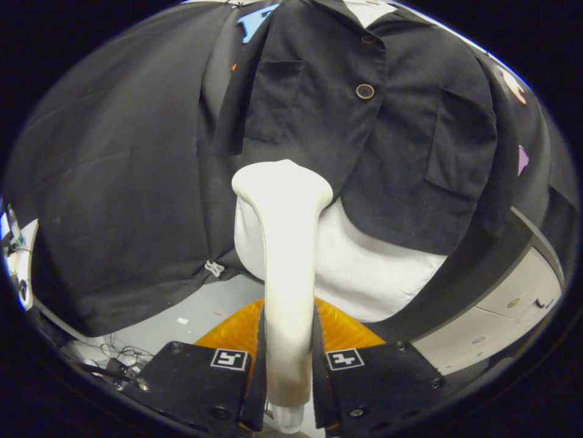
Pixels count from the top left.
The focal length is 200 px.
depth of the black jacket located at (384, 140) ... 18.0 cm.
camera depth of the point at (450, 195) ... 16.6 cm.
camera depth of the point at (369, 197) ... 20.4 cm.
